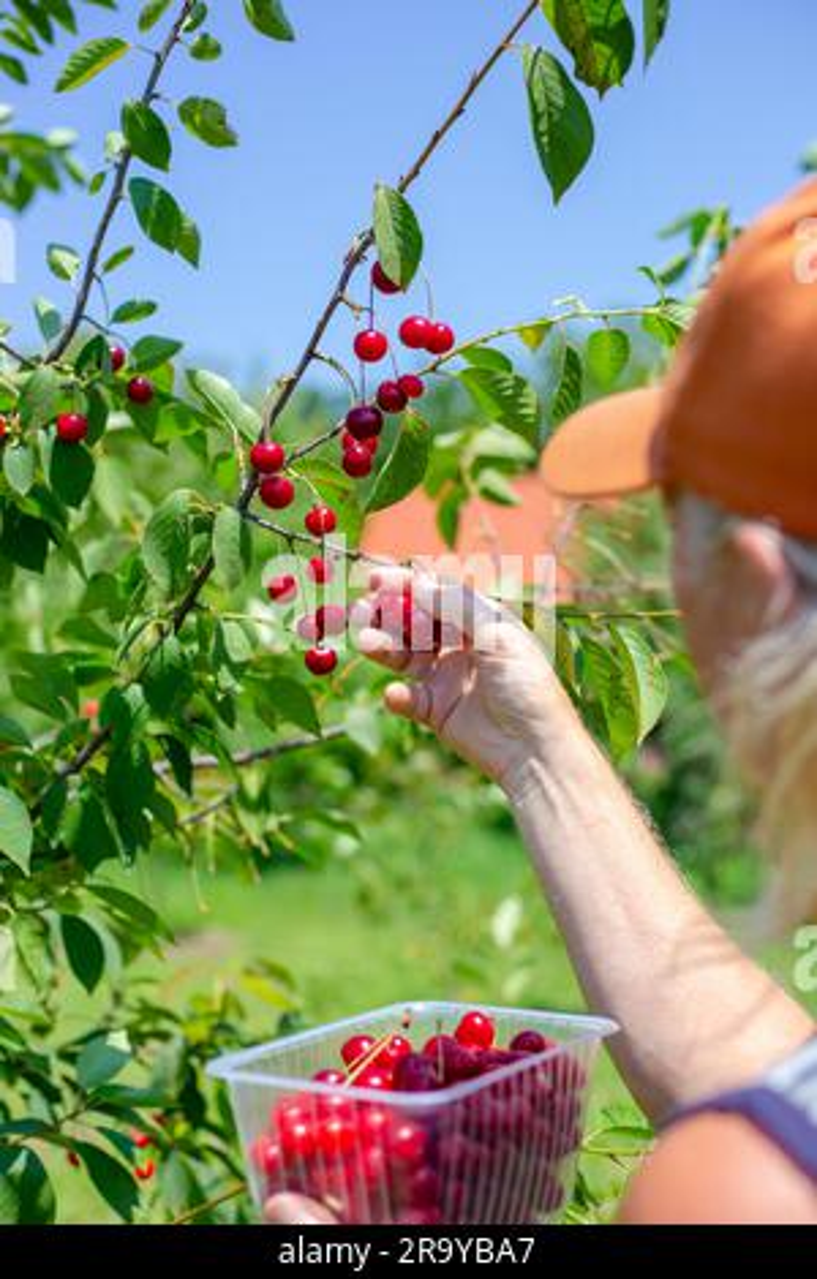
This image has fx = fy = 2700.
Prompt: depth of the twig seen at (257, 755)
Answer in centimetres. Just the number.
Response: 194

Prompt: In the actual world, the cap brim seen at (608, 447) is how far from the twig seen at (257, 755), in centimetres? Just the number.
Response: 82

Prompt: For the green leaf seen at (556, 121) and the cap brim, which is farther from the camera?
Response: green leaf

